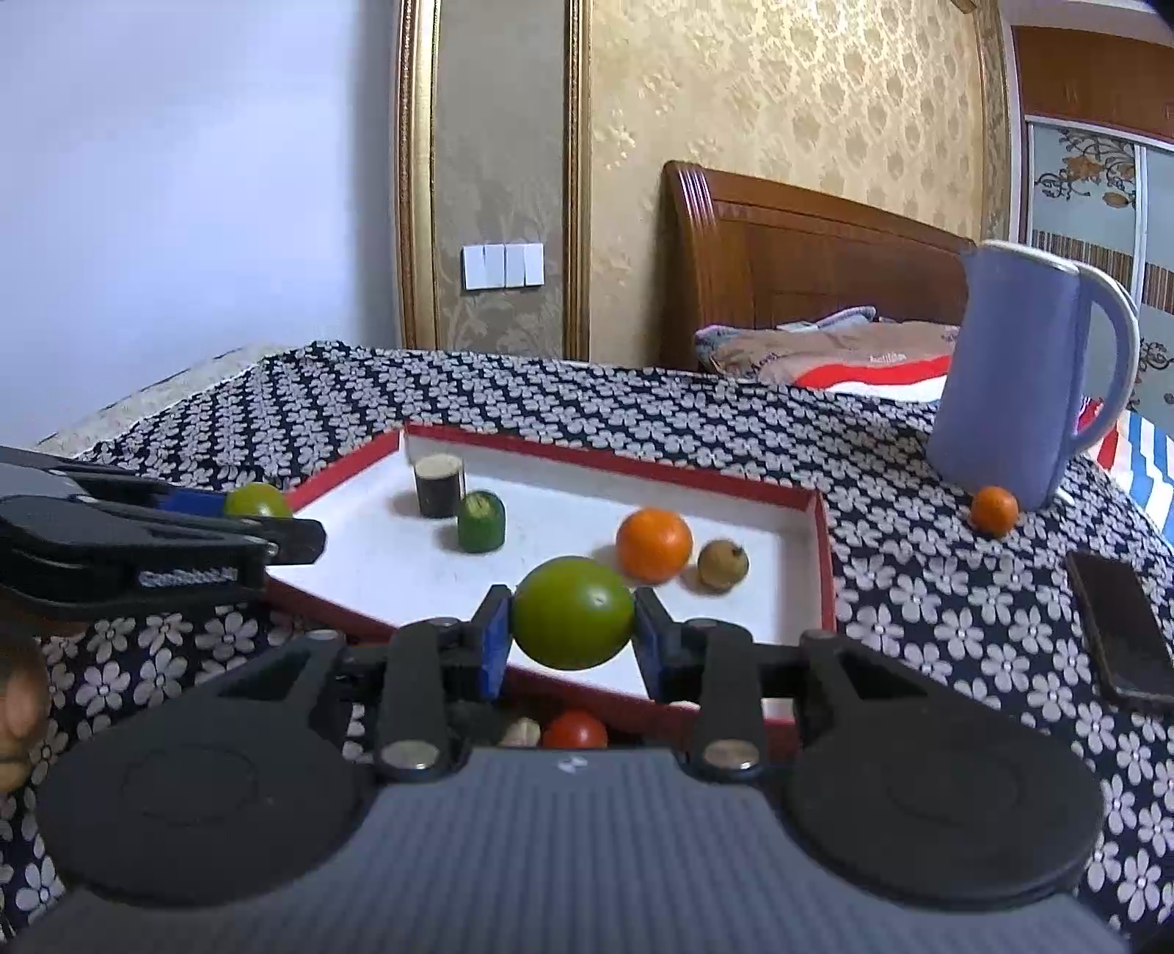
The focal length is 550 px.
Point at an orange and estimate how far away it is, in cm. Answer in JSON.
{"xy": [654, 541], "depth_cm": 29.3}
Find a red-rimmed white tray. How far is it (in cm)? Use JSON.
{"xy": [389, 568], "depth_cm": 31.5}
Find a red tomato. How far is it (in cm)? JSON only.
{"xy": [577, 730], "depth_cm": 19.5}
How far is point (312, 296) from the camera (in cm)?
100.1
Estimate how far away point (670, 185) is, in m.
1.181
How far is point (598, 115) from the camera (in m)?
1.064
